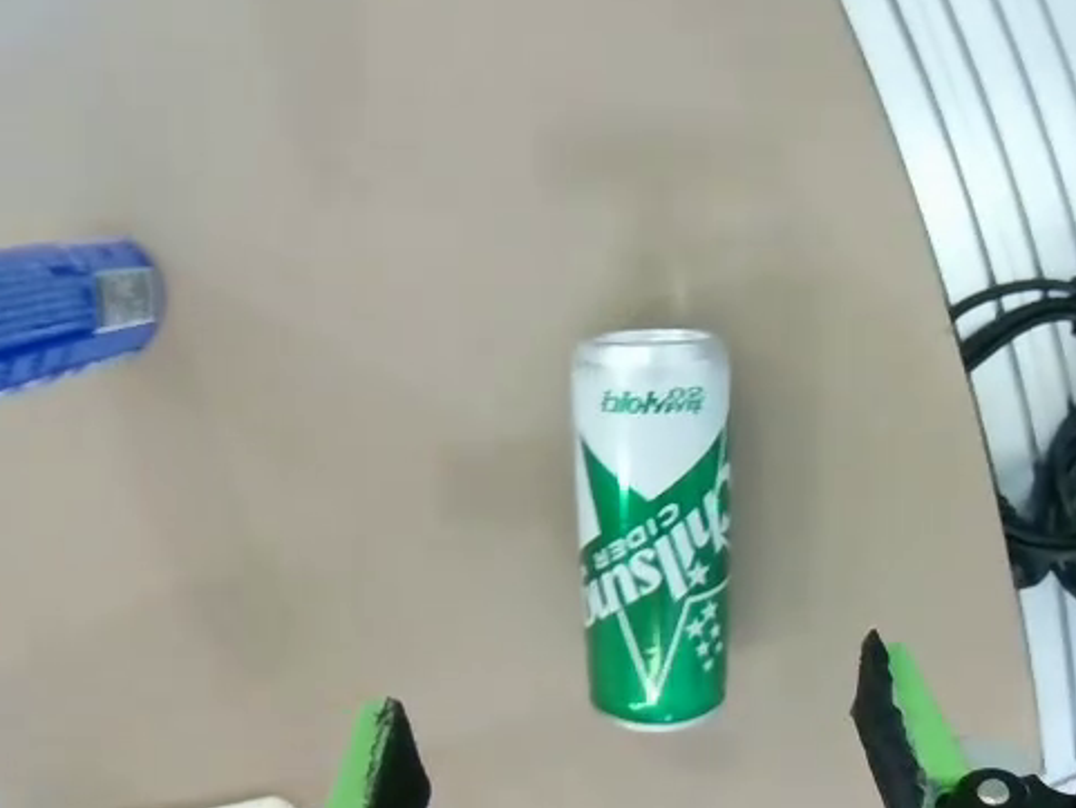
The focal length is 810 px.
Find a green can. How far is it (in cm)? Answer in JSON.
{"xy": [654, 527], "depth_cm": 25.1}
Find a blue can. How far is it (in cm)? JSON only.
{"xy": [21, 330], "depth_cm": 20.6}
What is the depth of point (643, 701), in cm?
26.7
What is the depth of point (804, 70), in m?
0.255
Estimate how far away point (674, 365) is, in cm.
23.9
